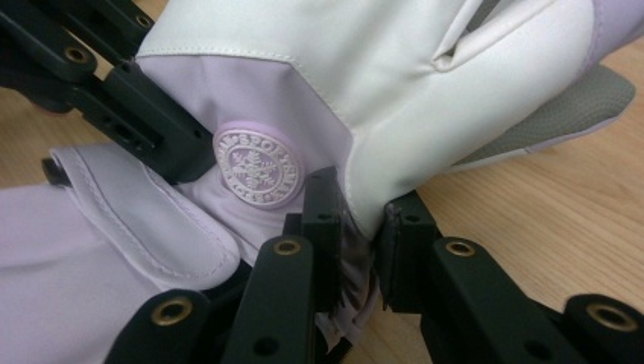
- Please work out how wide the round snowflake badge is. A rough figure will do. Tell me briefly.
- It's about 0.02m across.
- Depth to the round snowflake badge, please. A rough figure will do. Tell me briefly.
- 0.09m from the camera.
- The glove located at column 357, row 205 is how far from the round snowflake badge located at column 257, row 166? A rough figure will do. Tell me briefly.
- They're about 0.03m apart.
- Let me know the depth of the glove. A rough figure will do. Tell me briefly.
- The glove sits about 0.09m away.
